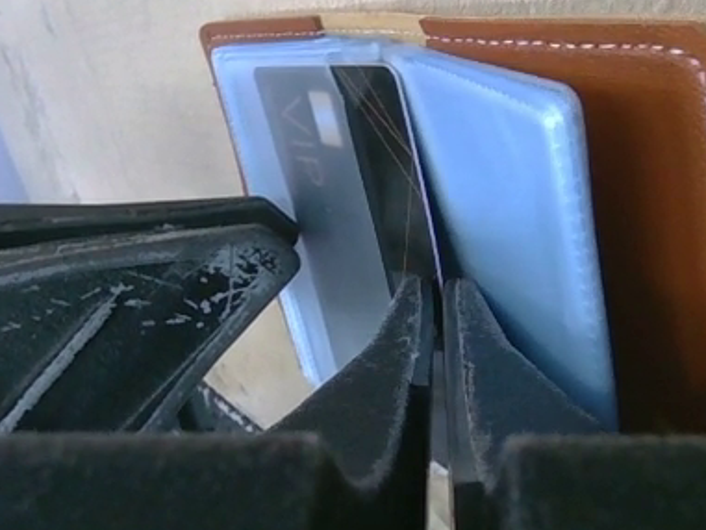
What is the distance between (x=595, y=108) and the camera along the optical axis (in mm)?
96

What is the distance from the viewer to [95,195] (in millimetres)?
444

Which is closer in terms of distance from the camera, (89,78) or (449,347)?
(449,347)

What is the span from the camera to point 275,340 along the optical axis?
11.20 inches

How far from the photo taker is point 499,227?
11.6cm

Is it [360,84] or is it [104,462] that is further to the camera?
[360,84]

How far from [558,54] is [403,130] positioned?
0.134 ft

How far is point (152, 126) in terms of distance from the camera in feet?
0.972

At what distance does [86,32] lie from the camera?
32.2 cm

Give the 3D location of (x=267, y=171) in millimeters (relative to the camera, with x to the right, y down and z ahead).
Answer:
(-19, -22, 187)

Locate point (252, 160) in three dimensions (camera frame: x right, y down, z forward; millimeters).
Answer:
(-23, -25, 192)

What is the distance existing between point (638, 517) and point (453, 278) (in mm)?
107

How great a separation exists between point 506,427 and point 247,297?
0.326ft

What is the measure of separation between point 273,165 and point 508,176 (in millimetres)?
86

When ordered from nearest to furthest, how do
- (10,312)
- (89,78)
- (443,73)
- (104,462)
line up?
(104,462), (443,73), (10,312), (89,78)

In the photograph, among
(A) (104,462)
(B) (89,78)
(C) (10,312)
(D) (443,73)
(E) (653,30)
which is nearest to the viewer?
(A) (104,462)

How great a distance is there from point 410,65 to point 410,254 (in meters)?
0.039

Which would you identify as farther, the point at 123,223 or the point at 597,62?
the point at 123,223

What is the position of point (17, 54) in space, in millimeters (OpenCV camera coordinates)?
(-188, -120, 471)

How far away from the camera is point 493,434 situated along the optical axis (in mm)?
78

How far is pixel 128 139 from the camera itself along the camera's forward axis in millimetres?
337

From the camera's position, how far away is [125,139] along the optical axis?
34.1cm
